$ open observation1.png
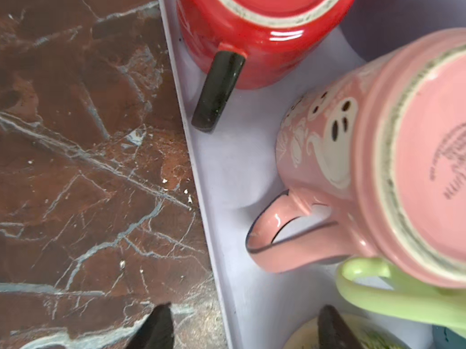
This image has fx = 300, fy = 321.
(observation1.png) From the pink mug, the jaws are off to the left as seen in the photo.
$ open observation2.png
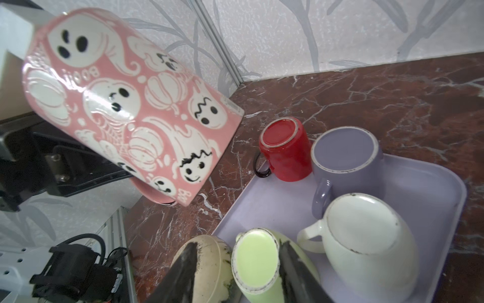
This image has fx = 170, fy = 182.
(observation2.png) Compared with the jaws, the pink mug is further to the left in the image.
